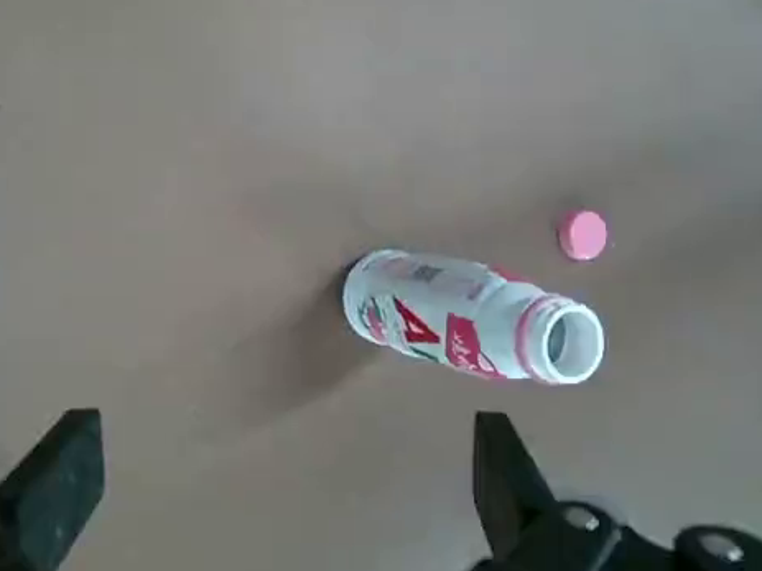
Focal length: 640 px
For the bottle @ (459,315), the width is 5.7 cm.
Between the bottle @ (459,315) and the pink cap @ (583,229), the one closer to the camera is the bottle.
